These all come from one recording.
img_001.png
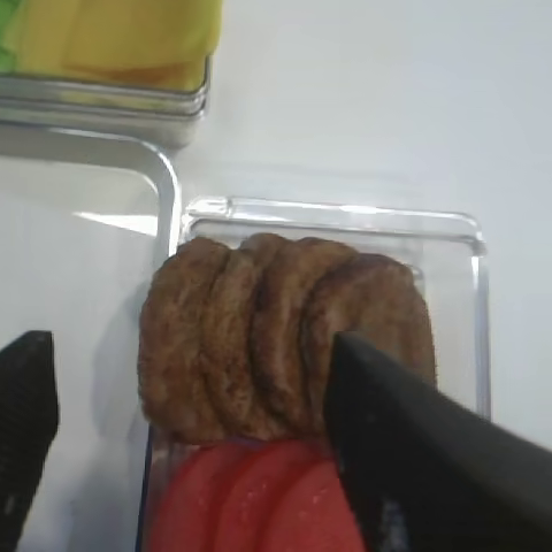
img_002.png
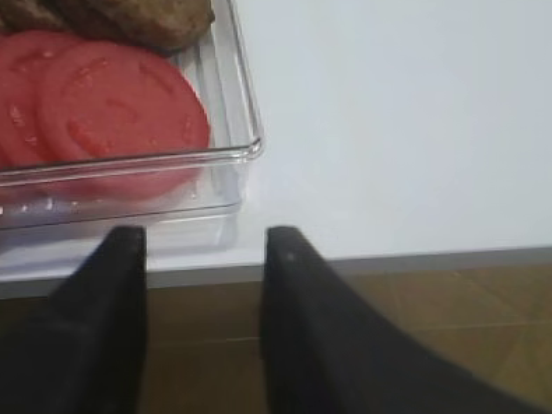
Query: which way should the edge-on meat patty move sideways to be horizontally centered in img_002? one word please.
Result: Right
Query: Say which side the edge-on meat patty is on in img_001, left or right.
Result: Left
